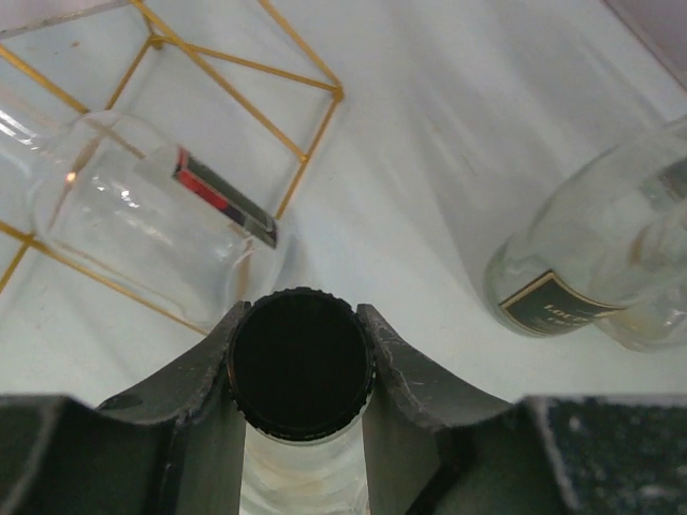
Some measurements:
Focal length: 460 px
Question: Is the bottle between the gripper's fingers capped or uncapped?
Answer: Capped

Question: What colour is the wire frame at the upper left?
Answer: Gold

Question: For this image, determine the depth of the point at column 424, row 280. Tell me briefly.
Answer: It's roughly 15.1 inches from the lens.

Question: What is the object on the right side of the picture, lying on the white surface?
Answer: A glass bottle

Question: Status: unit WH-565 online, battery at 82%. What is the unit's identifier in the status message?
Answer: The unit's identifier is WH-565.

